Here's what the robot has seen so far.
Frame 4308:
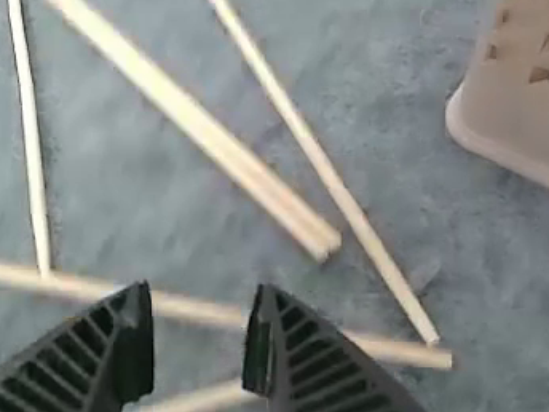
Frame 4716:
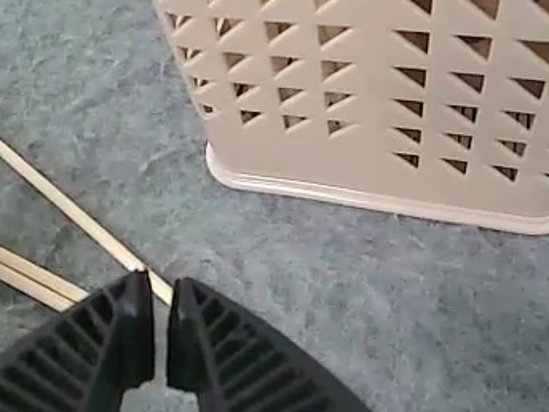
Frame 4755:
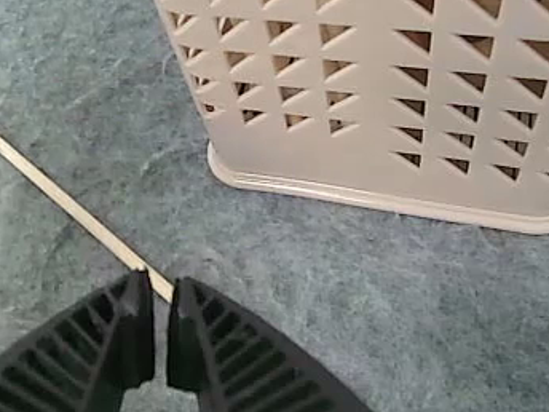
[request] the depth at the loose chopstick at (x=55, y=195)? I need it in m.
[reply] 0.307
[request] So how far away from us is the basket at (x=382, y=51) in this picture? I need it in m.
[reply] 0.207
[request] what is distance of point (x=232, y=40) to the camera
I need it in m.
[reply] 0.219
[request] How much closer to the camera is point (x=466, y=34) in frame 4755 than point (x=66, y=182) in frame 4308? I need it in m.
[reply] 0.091
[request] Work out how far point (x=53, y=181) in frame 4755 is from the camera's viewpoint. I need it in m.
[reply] 0.312
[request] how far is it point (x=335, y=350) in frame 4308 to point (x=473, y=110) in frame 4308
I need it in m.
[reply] 0.190
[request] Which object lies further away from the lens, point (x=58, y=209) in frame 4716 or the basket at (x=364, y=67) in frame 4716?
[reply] point (x=58, y=209) in frame 4716
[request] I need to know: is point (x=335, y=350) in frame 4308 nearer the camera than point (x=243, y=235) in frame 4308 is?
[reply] yes
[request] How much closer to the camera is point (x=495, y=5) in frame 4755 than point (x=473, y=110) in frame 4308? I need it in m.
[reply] 0.099
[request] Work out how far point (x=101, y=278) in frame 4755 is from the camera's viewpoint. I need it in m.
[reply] 0.286
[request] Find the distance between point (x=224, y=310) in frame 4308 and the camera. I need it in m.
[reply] 0.253
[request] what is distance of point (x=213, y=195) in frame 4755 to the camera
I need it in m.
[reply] 0.299
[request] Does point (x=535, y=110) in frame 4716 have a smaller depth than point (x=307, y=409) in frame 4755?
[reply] no
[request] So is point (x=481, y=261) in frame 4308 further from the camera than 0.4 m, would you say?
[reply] no
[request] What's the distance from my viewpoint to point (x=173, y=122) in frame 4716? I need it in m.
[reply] 0.321
